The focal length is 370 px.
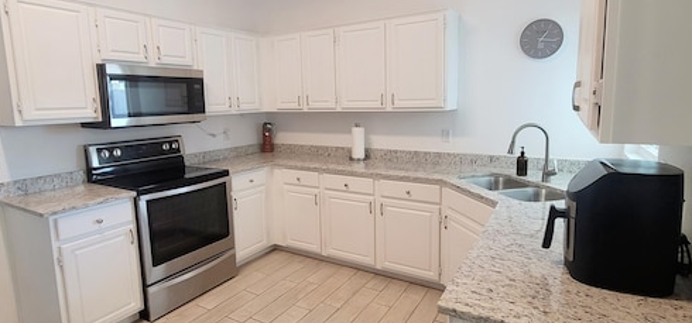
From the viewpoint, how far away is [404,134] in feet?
11.4

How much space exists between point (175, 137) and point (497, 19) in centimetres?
285

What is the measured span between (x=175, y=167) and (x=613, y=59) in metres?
3.18

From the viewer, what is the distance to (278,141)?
4222 mm

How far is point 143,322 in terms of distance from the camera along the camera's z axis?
8.46ft

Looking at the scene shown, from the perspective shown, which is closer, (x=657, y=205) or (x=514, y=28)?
(x=657, y=205)

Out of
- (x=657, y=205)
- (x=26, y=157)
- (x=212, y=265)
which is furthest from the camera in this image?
(x=212, y=265)

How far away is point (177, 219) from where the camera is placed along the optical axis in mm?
2706

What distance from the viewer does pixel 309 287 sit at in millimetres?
3030

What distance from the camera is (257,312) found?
268 cm

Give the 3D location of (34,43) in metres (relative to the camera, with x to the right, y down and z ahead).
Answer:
(-1.83, -0.70, 2.17)

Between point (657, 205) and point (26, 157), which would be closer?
point (657, 205)

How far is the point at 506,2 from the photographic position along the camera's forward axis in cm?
286

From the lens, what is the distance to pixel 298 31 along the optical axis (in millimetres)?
3498

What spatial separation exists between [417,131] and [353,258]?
4.13ft

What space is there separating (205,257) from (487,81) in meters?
2.64

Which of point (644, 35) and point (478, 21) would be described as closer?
point (644, 35)

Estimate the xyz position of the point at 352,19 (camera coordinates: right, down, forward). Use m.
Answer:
(0.06, -1.38, 3.57)

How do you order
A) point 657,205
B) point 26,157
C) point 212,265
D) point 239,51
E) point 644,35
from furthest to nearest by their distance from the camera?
point 239,51 > point 212,265 > point 26,157 > point 657,205 > point 644,35

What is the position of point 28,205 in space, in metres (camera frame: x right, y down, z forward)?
(-1.85, 0.25, 2.18)

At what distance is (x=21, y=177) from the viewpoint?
8.00ft

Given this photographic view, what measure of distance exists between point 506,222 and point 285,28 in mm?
3131

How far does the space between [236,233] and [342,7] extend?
2332 millimetres
